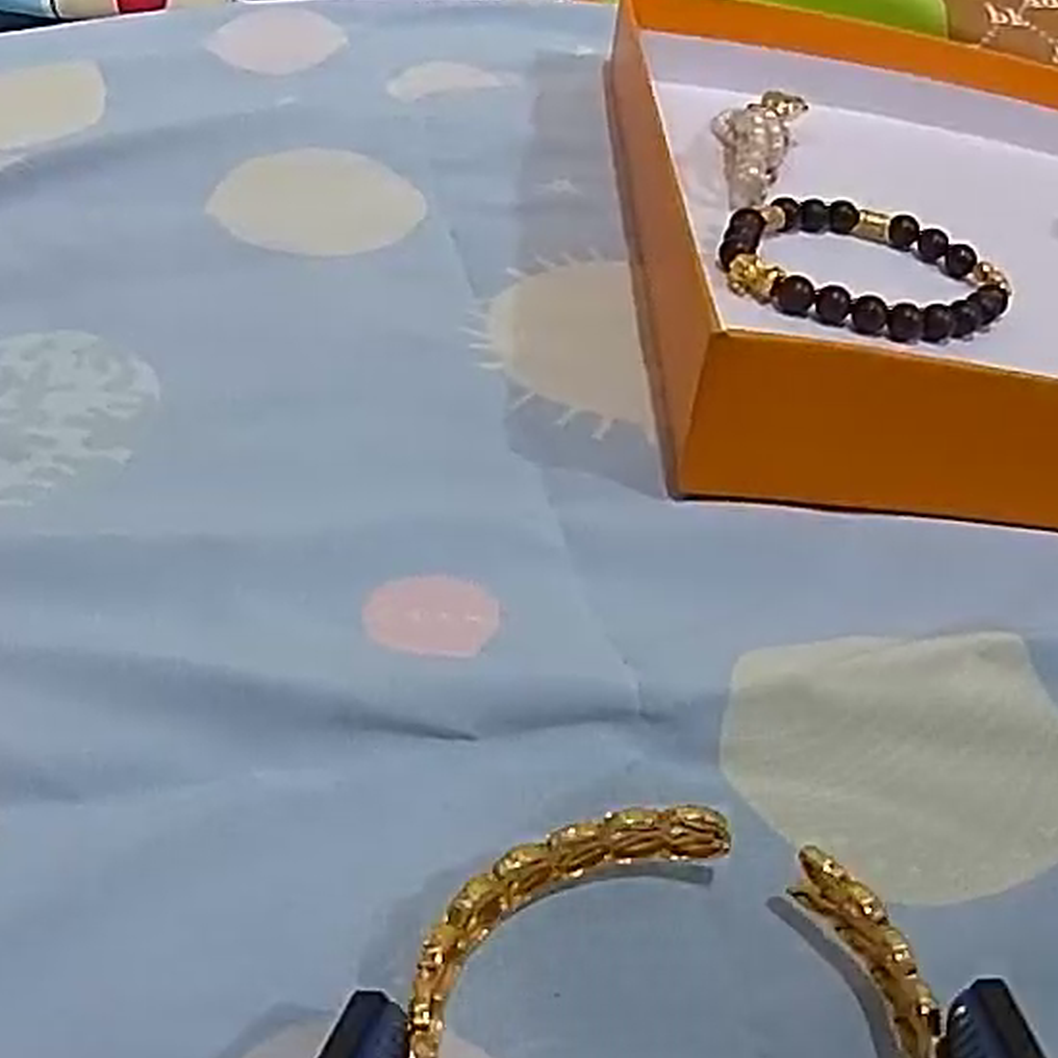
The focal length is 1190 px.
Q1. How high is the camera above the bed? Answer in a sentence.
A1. The lens's height over the bed is 124 mm.

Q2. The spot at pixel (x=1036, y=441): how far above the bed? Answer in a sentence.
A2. Relative to the bed, the height of the spot at pixel (x=1036, y=441) is 19 mm.

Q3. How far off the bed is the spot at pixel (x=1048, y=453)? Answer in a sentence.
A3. Relative to the bed, the height of the spot at pixel (x=1048, y=453) is 17 mm.

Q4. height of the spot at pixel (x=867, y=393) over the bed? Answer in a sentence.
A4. Relative to the bed, the height of the spot at pixel (x=867, y=393) is 24 mm.

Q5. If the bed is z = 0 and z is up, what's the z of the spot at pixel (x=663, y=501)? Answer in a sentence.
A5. Relative to the bed, the height of the spot at pixel (x=663, y=501) is 0 mm.

